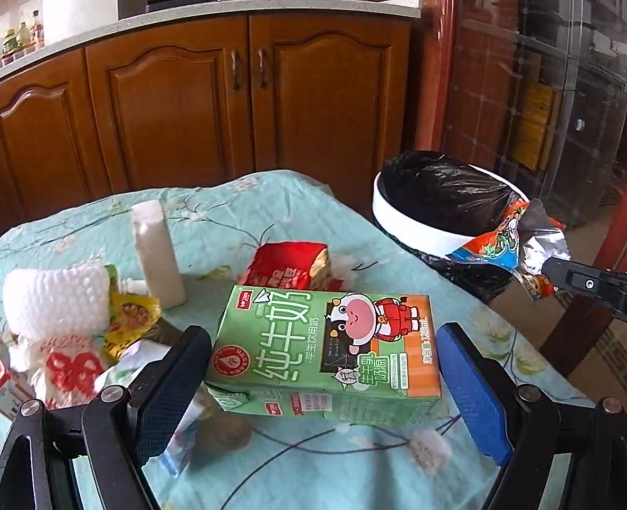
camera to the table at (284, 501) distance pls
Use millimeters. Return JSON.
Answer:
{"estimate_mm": 140}
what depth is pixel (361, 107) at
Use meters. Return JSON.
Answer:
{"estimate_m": 0.858}
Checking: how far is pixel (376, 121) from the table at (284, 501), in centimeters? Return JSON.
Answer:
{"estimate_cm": 94.1}
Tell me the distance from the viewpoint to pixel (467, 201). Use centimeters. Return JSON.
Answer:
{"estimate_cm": 42.2}
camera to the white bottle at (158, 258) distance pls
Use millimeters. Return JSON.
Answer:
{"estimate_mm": 225}
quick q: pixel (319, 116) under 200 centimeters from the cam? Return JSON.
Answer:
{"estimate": true}
